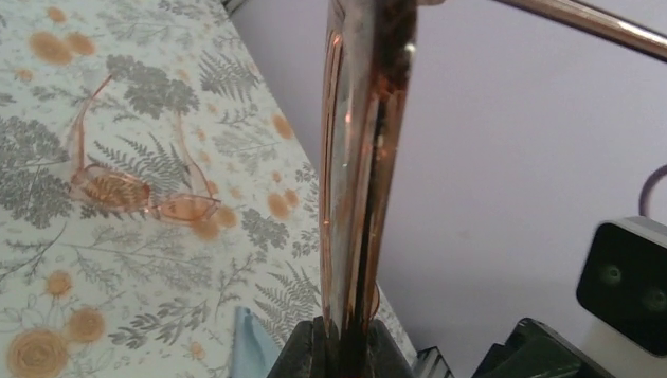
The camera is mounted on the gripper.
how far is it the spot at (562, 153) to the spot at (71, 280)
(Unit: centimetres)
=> 62.8 cm
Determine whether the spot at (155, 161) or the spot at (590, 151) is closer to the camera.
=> the spot at (155, 161)
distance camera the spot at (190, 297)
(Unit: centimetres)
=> 45.2 cm
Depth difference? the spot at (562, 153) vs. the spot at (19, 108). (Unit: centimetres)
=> 25.5 cm
